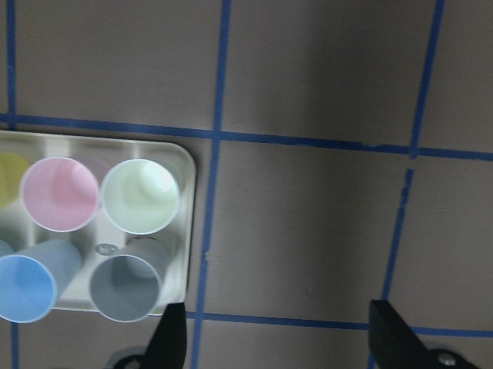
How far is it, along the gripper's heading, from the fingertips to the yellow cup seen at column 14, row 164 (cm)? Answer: 25.0
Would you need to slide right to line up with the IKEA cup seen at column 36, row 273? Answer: No.
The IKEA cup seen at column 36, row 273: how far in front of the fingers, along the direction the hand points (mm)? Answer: 235
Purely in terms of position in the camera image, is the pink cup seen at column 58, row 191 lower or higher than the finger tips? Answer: Higher.
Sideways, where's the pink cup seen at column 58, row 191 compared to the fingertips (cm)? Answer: left: 21.6
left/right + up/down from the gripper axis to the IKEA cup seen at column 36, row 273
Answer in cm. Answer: left: 25.2, then down: 6.7
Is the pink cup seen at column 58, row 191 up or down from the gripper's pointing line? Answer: up
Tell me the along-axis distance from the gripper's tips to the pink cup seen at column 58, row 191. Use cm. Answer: 22.6
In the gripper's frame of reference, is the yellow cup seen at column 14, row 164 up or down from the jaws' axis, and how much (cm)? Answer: up: 5.5
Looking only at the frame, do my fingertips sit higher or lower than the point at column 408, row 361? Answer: Higher.
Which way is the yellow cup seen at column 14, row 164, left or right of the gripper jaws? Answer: left
